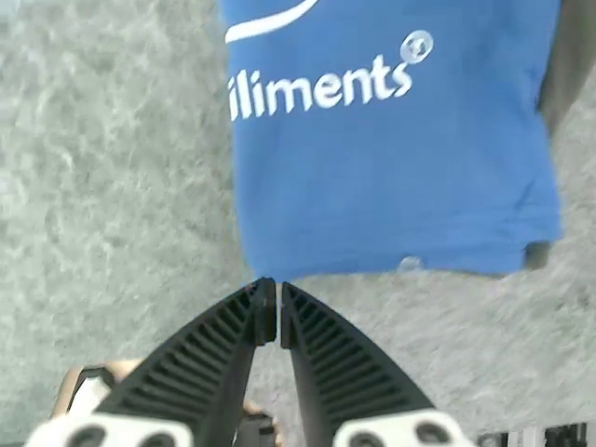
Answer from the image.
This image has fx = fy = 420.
- What's the depth to the dark shirt at (564, 56)? Answer in a sentence.
- The dark shirt at (564, 56) sits about 19.1 centimeters away.
- Given the point at (402, 56) and the point at (18, 426), return the one farther from the camera. Tell me briefly.
- Probably the point at (18, 426).
- I'm trying to tell which is farther from the camera, the point at (577, 357) or the point at (488, 237). Answer in a sentence.
- I'd go with the point at (577, 357).
- Checking: how far is the point at (35, 335) from my camera right now? Tell me briefly.
- Close to 25.3 centimeters.
- From where this photo was taken, how far away is the point at (63, 183)? Tell me briefly.
- Approximately 22.7 centimeters.
- Along the viewing direction, how far away is the point at (53, 161)? Tell me briefly.
- Depth: 22.3 centimeters.
